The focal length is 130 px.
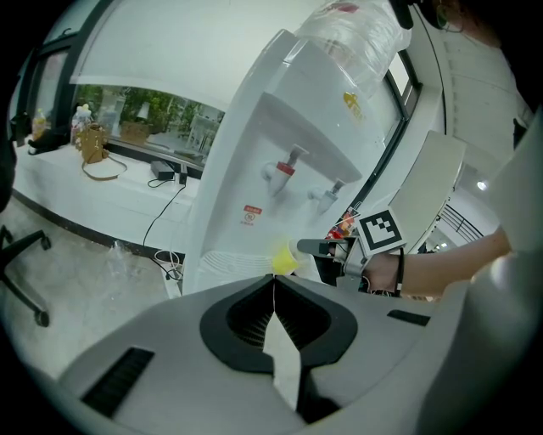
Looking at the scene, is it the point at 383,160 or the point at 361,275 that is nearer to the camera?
the point at 361,275

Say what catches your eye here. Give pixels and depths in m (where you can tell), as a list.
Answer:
- cup (284, 259): 0.291 m
- red tap (284, 167): 0.159 m
- ribbed drip tray (225, 261): 0.261 m
- water bottle (355, 35)

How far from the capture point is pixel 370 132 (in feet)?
0.574

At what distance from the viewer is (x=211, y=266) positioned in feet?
0.793

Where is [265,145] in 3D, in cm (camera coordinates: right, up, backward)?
(-0.9, 10.5, -17.8)

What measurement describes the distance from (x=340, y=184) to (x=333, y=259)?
0.133 m

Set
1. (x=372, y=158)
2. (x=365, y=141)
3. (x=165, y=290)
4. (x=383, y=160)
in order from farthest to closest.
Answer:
(x=383, y=160) → (x=165, y=290) → (x=372, y=158) → (x=365, y=141)

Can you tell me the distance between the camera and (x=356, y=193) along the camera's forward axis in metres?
0.264

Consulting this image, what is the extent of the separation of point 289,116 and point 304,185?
130 mm

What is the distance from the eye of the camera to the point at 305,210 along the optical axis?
0.281 m

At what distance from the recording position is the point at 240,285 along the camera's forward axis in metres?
0.087

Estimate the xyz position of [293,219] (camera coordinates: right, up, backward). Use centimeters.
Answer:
(4.9, -0.8, -28.6)

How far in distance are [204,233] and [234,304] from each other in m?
0.167

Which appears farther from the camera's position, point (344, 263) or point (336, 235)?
point (336, 235)

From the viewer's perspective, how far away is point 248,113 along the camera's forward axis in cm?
12.4

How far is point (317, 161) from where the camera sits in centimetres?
20.9

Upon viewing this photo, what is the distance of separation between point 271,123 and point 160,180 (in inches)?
22.33

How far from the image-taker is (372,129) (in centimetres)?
17.3
